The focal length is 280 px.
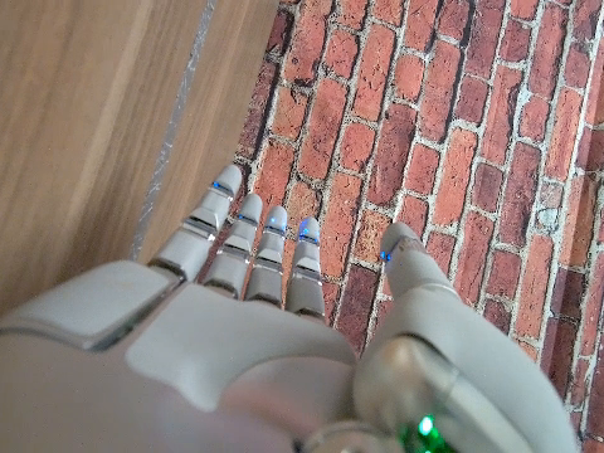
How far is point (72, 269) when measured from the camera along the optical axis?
161 mm

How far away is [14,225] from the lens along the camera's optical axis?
0.388ft

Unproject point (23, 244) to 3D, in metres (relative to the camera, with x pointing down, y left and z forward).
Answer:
(0.008, 0.126, 0.125)

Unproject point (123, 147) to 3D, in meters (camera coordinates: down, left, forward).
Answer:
(-0.046, 0.114, 0.180)

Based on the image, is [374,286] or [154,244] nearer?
[154,244]

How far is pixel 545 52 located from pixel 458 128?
245 mm

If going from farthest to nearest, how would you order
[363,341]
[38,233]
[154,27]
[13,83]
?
[363,341]
[154,27]
[38,233]
[13,83]

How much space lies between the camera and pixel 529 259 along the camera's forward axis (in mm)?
545

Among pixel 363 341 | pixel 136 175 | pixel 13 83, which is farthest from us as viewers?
pixel 363 341

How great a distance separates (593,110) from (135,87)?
827 mm

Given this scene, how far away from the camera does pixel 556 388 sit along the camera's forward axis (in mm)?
529

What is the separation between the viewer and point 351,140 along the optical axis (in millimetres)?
527

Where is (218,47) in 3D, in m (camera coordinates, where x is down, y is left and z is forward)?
(-0.172, 0.087, 0.297)

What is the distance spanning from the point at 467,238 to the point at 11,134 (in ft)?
1.990

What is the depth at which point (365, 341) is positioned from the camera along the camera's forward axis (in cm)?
49.8

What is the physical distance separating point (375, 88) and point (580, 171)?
44.8 centimetres

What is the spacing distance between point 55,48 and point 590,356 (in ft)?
2.797

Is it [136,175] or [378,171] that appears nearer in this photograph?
[136,175]

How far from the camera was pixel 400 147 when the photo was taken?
0.535 metres

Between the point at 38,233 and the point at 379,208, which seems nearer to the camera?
the point at 38,233

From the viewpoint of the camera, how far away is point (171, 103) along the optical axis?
0.744 feet

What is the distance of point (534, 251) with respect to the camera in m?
0.548

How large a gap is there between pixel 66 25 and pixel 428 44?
611mm
